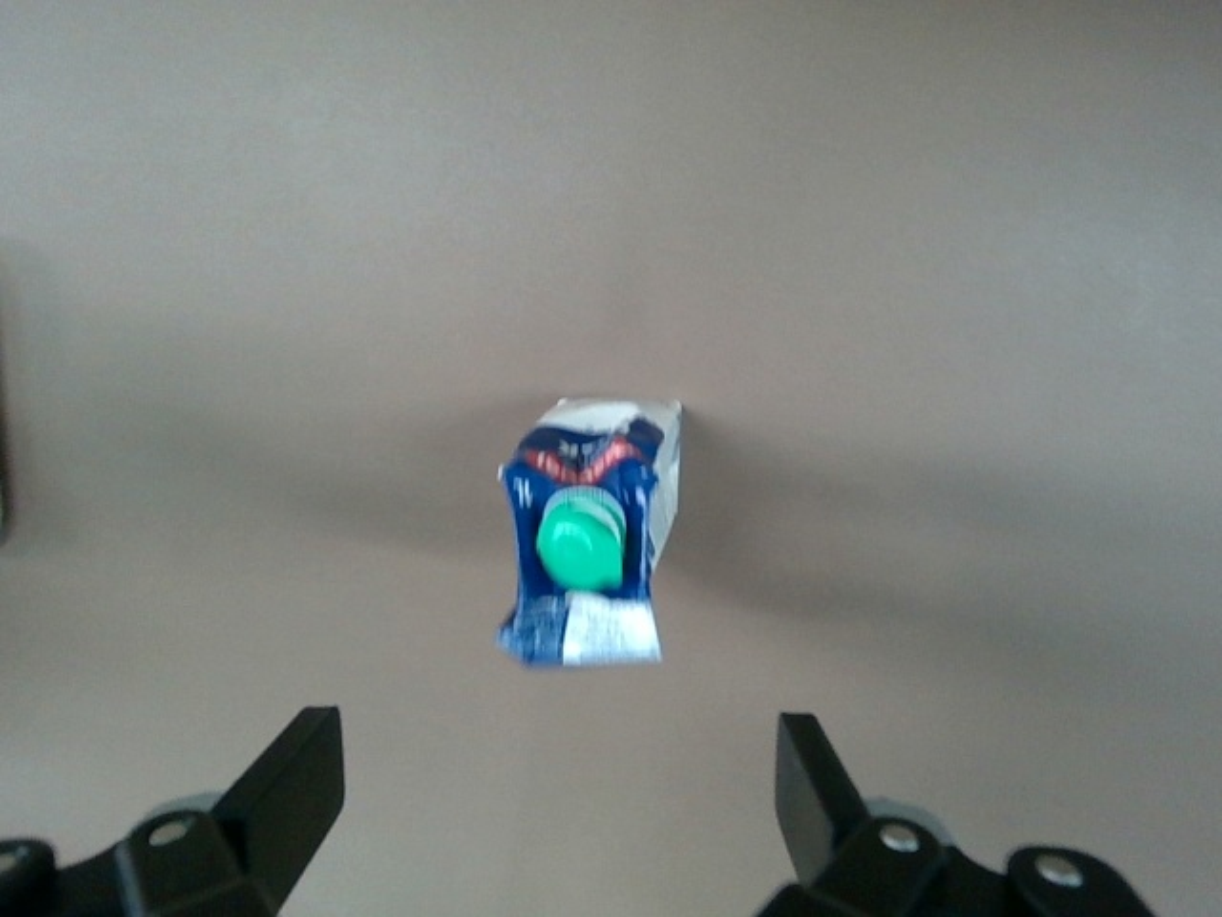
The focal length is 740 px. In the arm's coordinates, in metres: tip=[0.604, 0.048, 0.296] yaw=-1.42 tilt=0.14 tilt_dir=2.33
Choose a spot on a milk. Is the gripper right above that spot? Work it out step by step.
Milk: pixel (589, 535)
Where the gripper would land: (614, 573)
Offset right in the image ≈ -0.009 m
Offset up in the image ≈ 0.015 m
Image right, in the arm's axes = (cos(yaw), sin(yaw)) = (cos(-1.42), sin(-1.42)) = (0.150, -0.989)
Image up, in the arm's axes = (-sin(yaw), cos(yaw)) = (0.989, 0.150)
Move = offset right * image right + offset up * image up = -0.009 * (0.150, -0.989) + 0.015 * (0.989, 0.150) = (0.013, 0.011) m
New position = tip + move = (0.604, 0.048) + (0.013, 0.011) = (0.617, 0.059) m
Distance to move = sqrt(0.013^2 + 0.011^2) = 0.017 m
Lined up (within 0.02 m)? 0.017 < 0.02, so yes
